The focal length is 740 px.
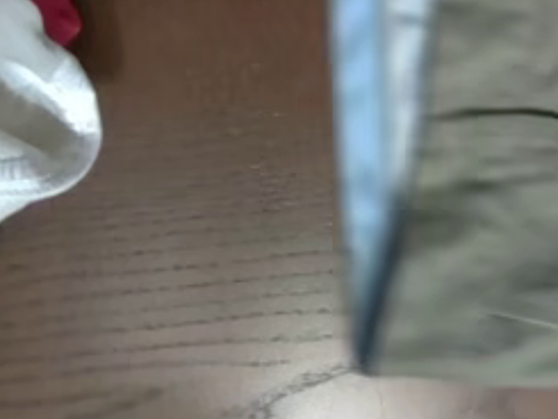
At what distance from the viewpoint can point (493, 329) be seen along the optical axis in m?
0.288

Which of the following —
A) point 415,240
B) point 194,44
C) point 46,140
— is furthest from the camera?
point 415,240

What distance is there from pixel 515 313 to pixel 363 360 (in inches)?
2.48

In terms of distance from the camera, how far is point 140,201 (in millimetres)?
267

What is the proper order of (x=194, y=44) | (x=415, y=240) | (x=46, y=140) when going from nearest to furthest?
(x=46, y=140), (x=194, y=44), (x=415, y=240)

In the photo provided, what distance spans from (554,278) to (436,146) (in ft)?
0.240

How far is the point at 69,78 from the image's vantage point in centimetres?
20.4

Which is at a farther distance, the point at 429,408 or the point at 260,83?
the point at 429,408

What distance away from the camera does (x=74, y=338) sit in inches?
10.92

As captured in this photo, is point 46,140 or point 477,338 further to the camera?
point 477,338

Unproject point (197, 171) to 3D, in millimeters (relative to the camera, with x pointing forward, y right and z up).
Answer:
(266, -28, 14)

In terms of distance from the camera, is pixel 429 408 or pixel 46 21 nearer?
pixel 46 21

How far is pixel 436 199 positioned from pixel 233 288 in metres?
0.082

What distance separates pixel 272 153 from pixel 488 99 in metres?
0.082

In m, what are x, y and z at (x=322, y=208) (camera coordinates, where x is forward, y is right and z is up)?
(0.272, 0.016, 0.001)

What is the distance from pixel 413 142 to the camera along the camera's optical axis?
0.880ft

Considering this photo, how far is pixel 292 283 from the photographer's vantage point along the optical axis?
27.8 centimetres

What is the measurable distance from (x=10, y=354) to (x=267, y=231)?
103 mm

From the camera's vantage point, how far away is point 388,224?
275mm

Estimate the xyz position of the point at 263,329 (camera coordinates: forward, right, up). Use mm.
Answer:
(282, -5, -45)

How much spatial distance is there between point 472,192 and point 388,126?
0.136 feet

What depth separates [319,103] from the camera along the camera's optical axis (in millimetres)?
263

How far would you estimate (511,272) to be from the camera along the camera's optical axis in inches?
11.13
